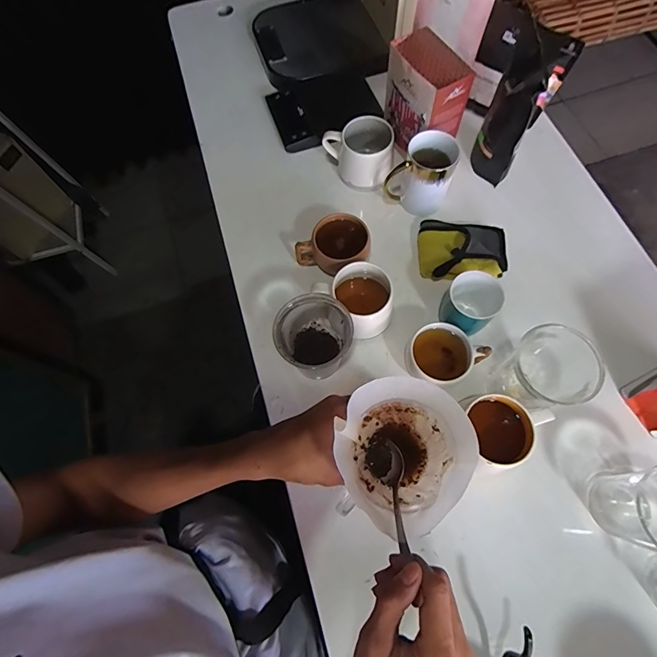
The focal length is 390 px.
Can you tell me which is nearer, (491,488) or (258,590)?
(258,590)

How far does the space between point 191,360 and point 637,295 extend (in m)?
1.570

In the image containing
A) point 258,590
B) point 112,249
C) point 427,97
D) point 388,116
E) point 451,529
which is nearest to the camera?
point 258,590

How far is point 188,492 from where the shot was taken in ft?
1.284

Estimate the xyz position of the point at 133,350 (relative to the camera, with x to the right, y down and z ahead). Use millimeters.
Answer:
(-793, 90, 1569)

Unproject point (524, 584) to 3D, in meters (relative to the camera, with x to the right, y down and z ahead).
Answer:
(0.221, 0.289, 0.435)

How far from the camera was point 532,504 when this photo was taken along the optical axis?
45.3 centimetres

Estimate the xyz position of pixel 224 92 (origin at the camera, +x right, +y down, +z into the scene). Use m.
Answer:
(-0.189, -0.426, 0.698)

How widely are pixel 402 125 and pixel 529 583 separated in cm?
62.8

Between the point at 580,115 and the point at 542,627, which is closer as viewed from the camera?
the point at 542,627

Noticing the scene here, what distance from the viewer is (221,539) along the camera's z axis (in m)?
0.432

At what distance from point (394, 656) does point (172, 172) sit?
5.693ft

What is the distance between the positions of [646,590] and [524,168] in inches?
22.96

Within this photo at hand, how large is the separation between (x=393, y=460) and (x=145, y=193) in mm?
1650

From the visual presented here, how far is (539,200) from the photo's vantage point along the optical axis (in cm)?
61.0

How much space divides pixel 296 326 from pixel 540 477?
351 millimetres

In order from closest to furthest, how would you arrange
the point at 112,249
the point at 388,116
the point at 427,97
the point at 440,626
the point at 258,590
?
the point at 440,626
the point at 258,590
the point at 427,97
the point at 388,116
the point at 112,249

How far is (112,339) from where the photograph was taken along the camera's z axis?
59.85 inches

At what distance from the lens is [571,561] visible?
0.439m

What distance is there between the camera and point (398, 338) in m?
0.542

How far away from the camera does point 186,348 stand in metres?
1.681

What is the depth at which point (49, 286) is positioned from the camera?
141.3 centimetres

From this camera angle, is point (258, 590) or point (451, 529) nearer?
point (258, 590)
